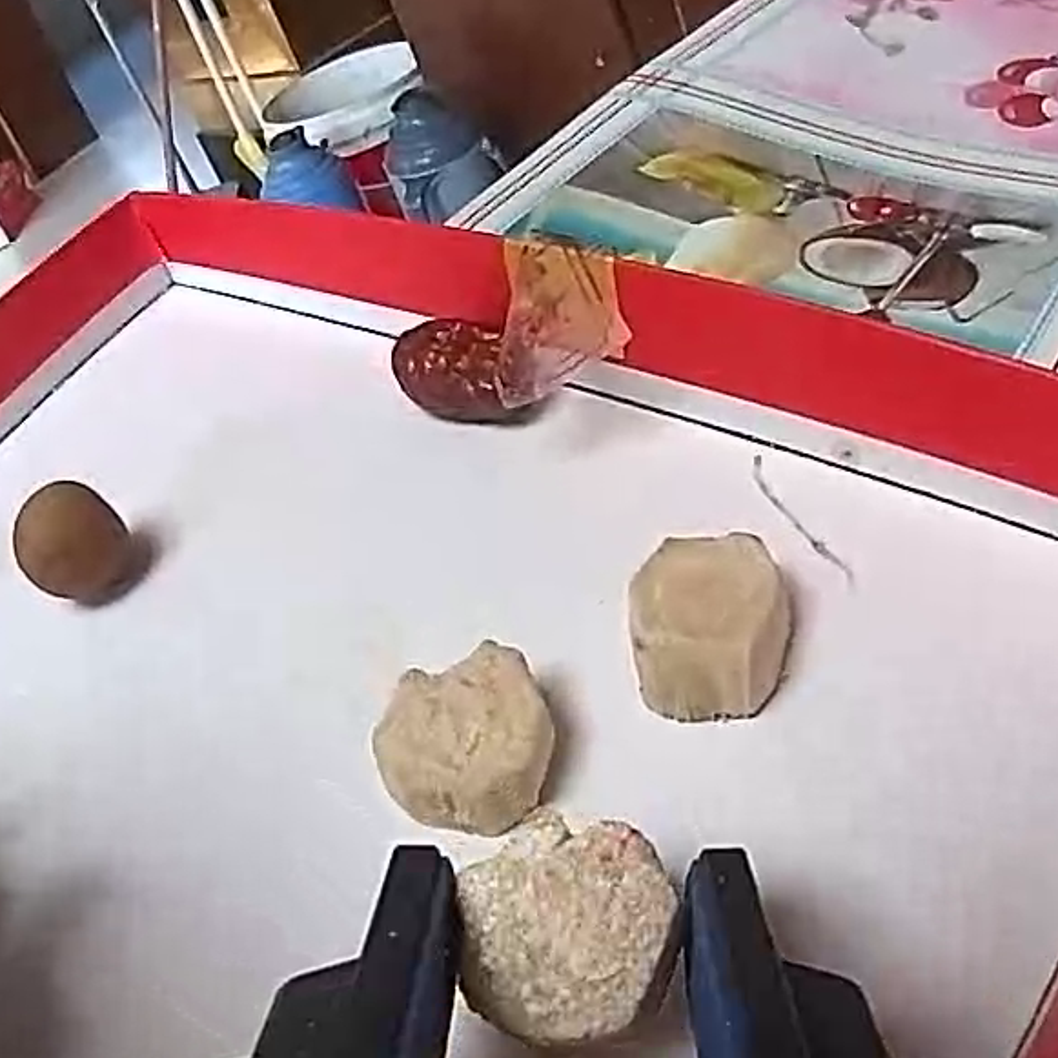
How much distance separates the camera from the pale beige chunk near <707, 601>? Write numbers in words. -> six inches
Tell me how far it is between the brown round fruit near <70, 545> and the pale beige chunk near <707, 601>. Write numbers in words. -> five inches
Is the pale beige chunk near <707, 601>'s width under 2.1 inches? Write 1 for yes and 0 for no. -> 1
